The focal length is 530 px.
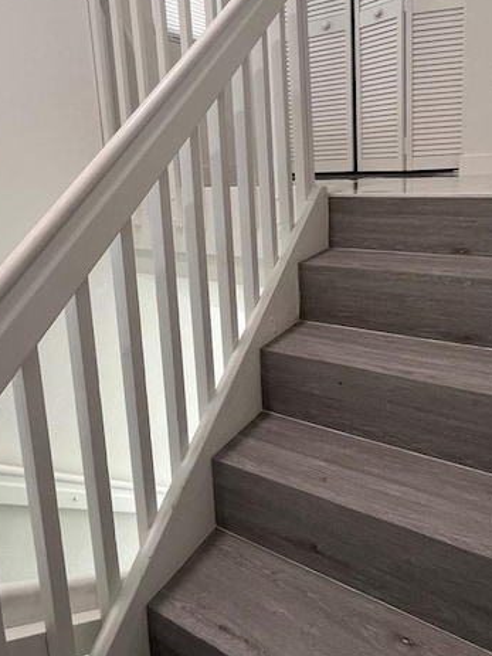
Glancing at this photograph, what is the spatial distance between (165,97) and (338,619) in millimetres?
1036

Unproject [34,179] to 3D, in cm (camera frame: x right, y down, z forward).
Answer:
(-91, -64, 216)

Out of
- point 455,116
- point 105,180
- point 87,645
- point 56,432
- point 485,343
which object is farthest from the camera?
point 455,116

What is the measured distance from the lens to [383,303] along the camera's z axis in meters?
1.41

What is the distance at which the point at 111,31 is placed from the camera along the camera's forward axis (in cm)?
229

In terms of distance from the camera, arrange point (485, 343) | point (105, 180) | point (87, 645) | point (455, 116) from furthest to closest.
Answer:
point (455, 116), point (485, 343), point (87, 645), point (105, 180)

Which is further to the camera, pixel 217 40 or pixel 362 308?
pixel 362 308

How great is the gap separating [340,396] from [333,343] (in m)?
0.15

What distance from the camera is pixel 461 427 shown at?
1.14 meters

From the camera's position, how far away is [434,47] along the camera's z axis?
280 centimetres

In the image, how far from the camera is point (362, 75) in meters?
3.09

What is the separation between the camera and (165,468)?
7.36ft

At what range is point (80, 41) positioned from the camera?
225cm

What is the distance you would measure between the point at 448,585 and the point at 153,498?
1.83 feet

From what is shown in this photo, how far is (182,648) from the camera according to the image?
1.08 m

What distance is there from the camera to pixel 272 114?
1.46 m

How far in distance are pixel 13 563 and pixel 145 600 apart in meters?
1.19

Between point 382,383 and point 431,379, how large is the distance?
0.35 ft

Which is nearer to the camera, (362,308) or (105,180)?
(105,180)

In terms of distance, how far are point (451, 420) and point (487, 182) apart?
4.28 ft

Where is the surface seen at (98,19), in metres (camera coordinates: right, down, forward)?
(-0.69, -1.46, 2.25)

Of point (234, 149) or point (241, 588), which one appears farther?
point (234, 149)

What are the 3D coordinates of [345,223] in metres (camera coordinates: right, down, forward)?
(0.31, -0.34, 1.64)
